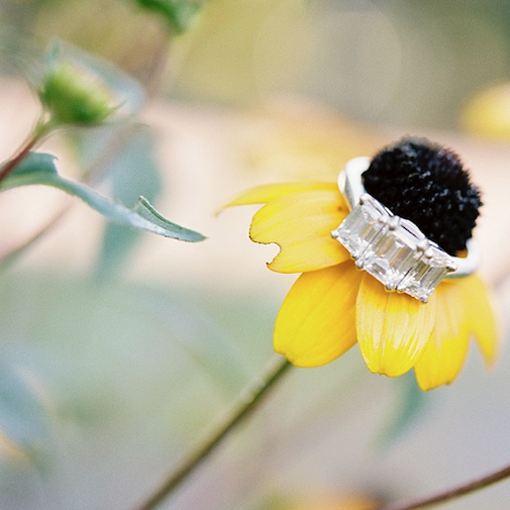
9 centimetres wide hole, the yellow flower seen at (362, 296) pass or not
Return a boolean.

True

